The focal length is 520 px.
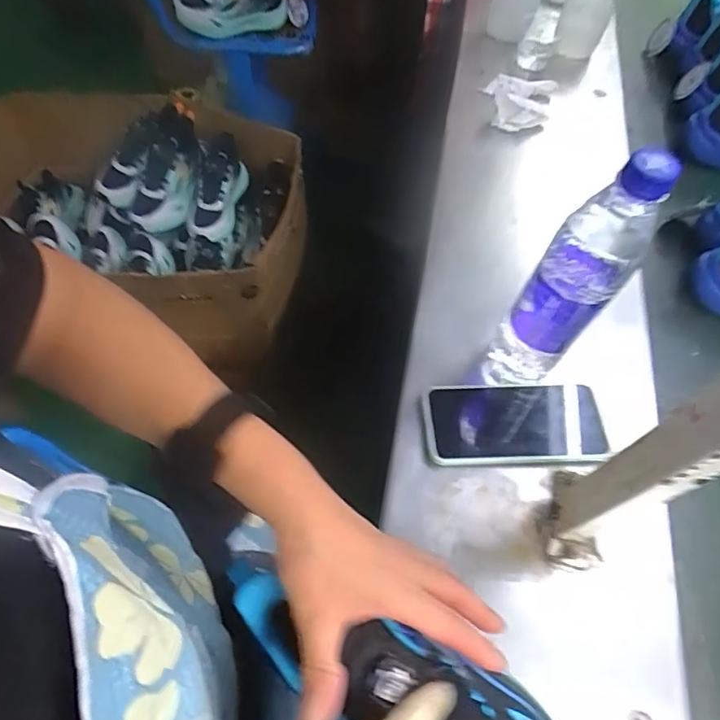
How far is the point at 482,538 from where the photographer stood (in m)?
0.431

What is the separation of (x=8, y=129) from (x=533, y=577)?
130.7 centimetres

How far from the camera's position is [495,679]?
0.330m

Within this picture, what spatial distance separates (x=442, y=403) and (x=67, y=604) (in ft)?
1.208

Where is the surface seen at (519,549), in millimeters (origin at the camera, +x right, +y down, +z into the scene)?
(130, 157, 429)

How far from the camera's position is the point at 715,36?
80.7cm

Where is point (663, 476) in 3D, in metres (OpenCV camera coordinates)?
(0.177, 0.069, 0.314)

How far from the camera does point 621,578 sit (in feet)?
1.390

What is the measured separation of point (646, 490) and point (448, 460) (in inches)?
6.43

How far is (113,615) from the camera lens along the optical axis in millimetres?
187

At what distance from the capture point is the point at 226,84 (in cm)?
116.7

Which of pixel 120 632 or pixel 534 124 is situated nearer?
pixel 120 632

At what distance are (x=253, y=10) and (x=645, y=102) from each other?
72.4cm

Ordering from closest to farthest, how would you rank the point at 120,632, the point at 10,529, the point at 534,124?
the point at 10,529 < the point at 120,632 < the point at 534,124

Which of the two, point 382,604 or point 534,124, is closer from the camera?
point 382,604

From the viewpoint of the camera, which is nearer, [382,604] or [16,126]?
[382,604]

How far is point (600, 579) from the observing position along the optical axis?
42.2 centimetres

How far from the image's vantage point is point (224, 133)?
0.985 meters

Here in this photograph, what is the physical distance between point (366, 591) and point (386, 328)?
80.1 centimetres

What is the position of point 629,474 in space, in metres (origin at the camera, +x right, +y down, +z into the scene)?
(0.175, 0.076, 0.349)

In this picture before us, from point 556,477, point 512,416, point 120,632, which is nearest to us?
point 120,632

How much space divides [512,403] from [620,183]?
0.255 m

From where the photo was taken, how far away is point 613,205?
1.155 ft
